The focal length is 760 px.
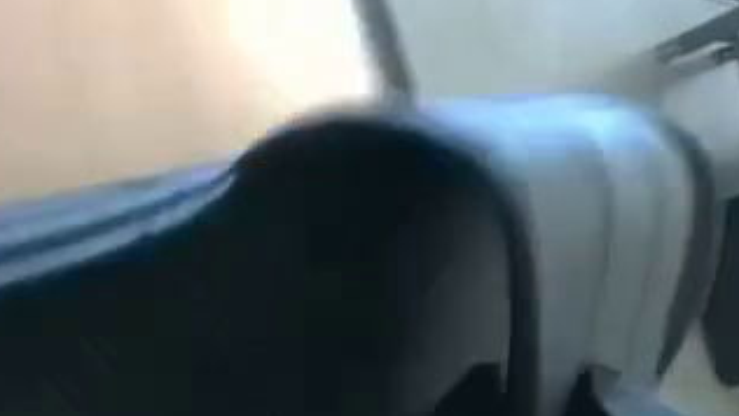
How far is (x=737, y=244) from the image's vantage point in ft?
7.206

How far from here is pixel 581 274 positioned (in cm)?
9.4

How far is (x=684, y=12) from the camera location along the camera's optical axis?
2.924m

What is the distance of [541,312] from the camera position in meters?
0.083

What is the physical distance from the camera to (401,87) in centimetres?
174.2

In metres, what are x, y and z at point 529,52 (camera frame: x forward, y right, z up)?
(2.122, 0.452, 0.433)

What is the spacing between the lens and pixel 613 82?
238.3cm

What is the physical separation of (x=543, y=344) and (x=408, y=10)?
5.944 ft

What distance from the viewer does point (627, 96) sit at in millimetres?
2415

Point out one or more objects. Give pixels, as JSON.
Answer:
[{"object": "black slide", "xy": [328, 319]}]

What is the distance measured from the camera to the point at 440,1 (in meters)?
1.925

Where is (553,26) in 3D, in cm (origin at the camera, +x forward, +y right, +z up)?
(223.6, 54.6, 53.4)
